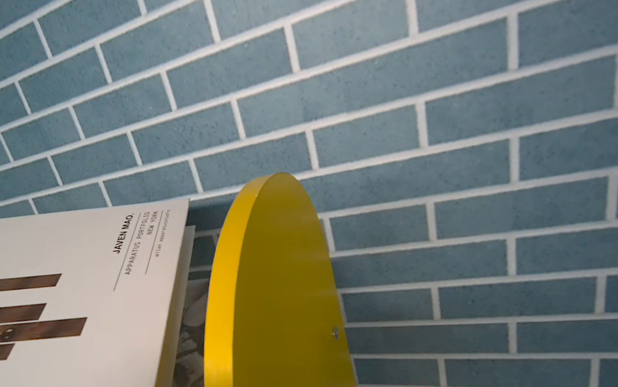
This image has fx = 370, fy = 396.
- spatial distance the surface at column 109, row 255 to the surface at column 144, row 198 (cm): 16.4
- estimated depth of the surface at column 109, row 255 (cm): 25.5
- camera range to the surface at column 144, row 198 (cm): 41.0
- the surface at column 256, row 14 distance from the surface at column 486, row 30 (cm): 17.8
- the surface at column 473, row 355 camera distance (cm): 40.3
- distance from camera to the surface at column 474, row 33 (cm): 32.3
